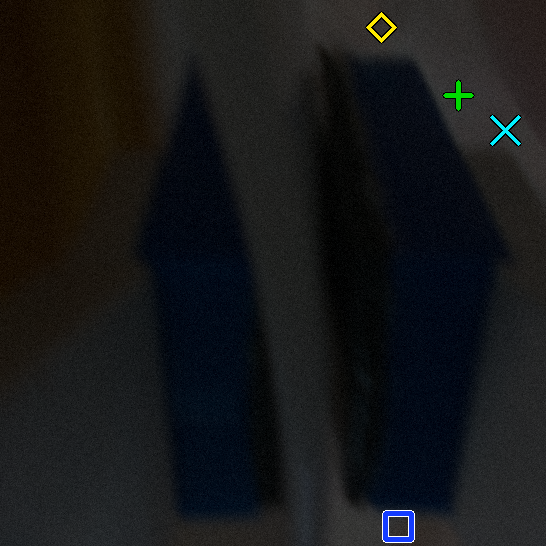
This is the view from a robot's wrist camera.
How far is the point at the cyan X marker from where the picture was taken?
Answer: 0.271 m
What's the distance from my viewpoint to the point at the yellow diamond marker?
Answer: 0.257 m
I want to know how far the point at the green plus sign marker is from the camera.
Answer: 0.266 m
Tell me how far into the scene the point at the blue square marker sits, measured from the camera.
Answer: 0.380 m
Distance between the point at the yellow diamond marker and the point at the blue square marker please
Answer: 0.259 m
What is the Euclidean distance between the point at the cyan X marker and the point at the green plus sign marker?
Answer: 0.028 m
